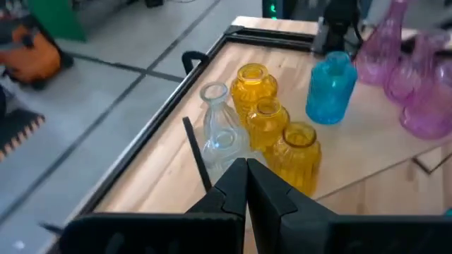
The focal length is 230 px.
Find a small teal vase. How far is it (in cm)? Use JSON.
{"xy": [335, 73], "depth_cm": 31.6}
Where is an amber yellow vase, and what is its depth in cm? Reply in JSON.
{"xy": [294, 154], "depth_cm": 25.3}
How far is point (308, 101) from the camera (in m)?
0.374
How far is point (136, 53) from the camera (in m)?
2.542
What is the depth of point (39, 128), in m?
2.006
